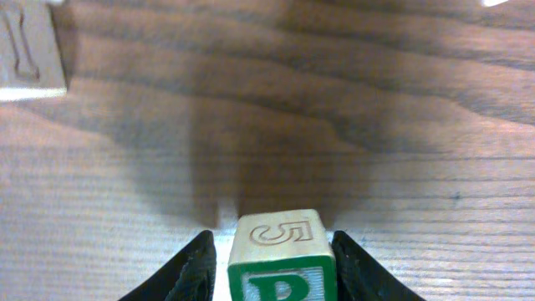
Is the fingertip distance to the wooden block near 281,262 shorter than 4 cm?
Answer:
yes
